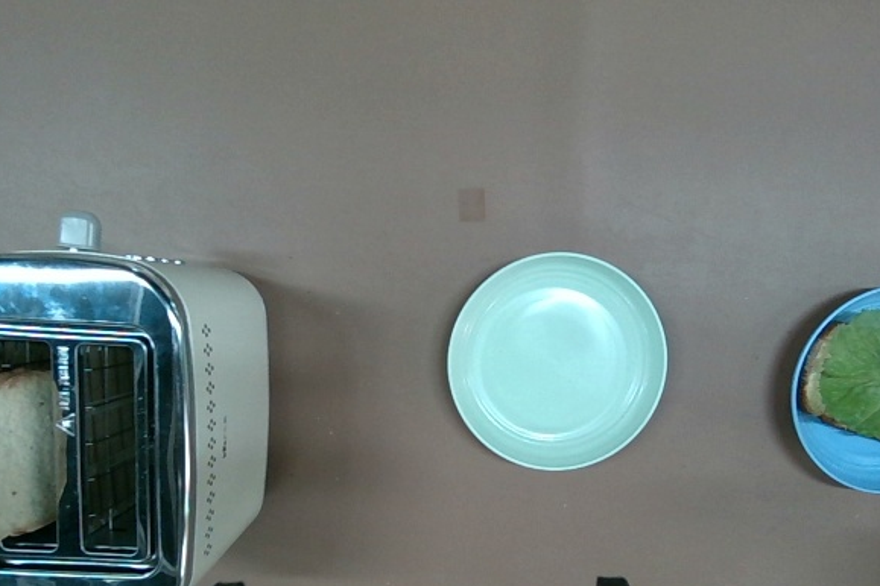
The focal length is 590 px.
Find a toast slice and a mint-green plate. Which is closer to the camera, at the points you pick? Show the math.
Toast slice: pixel (17, 439), depth ≈ 36.6 cm
Mint-green plate: pixel (557, 356), depth ≈ 54.8 cm
Depths: 36.6 < 54.8
Closer: toast slice
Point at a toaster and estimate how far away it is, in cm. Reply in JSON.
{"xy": [151, 345], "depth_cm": 36.9}
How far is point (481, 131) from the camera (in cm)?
52.9
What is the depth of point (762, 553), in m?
0.585
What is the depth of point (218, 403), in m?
0.419
